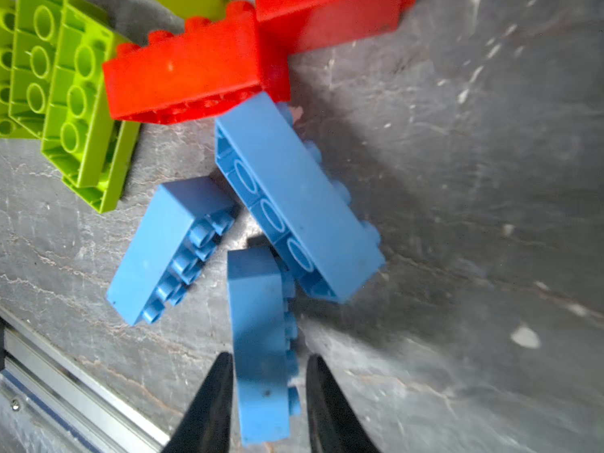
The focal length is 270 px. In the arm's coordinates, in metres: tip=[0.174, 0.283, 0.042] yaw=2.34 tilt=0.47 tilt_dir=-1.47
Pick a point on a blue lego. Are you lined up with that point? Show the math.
Blue lego: pixel (172, 245)
Spot straight below the gripper: (278, 364)
Error right in the picture: about -0.044 m
Error up in the picture: about 0.036 m
Picture right, in the arm's axes = (cos(yaw), sin(yaw)) = (cos(2.34), sin(2.34)) = (-0.696, 0.718)
Picture up, in the arm's axes = (-sin(yaw), cos(yaw)) = (-0.718, -0.696)
Move = error right * picture right + error up * picture up = -0.044 * (-0.696, 0.718) + 0.036 * (-0.718, -0.696) = (0.005, -0.057) m
Target = tip + move = (0.174, 0.283) + (0.005, -0.057) = (0.179, 0.226) m
Length of the move = sqrt(0.005^2 + (-0.057)^2) = 0.057 m
Lined up (within 0.02 m)? 0.057 >= 0.02, so no
